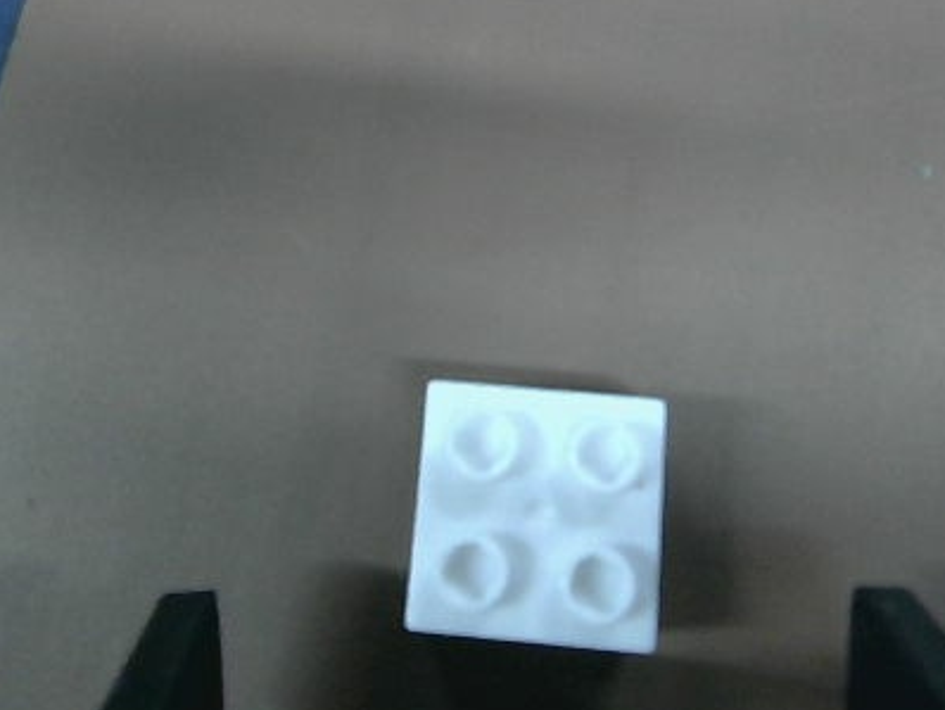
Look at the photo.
Width-wise, the block located at column 540, row 480 comes in at 1.3 inches.
The block located at column 540, row 480 sits 5.7 inches from the camera.
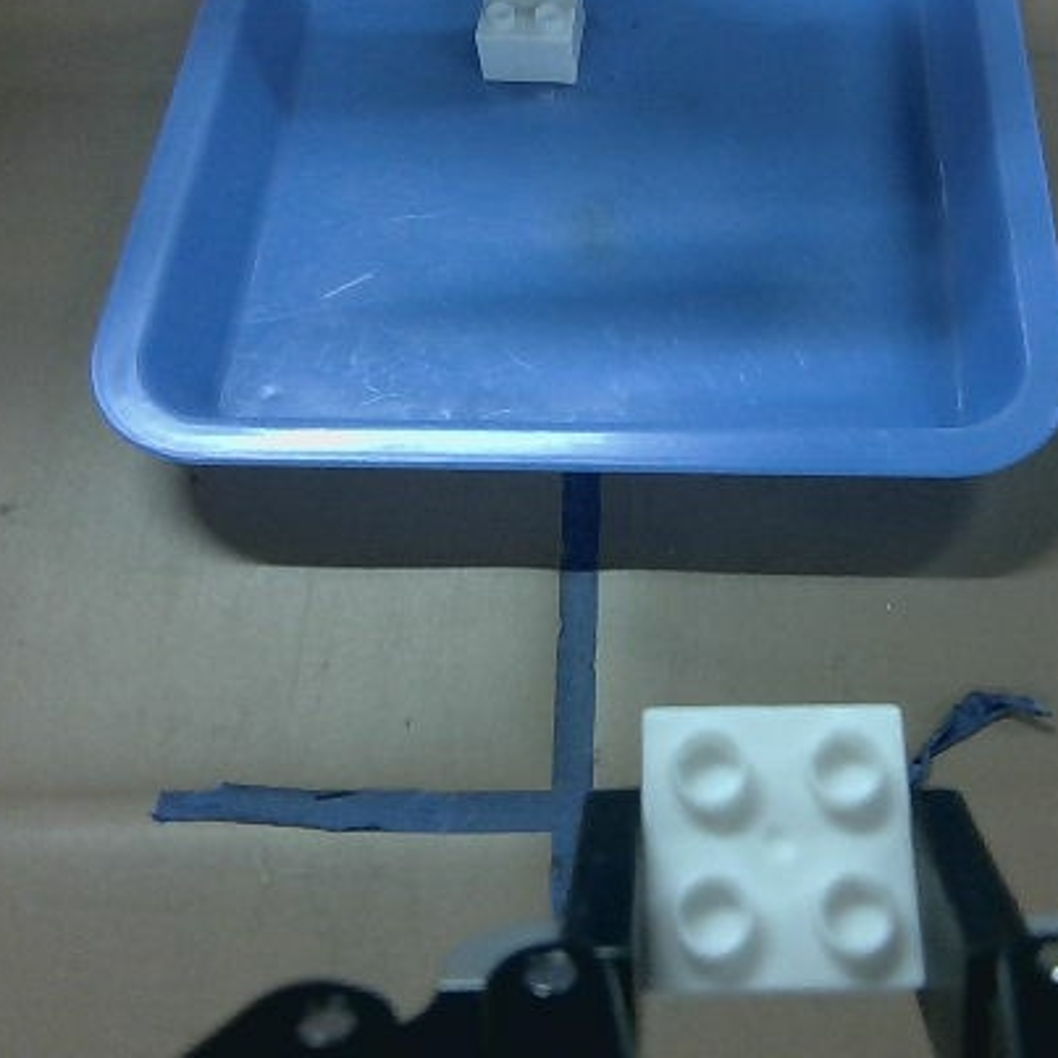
The tray located at column 749, row 250 sits 15.1 inches from the camera.
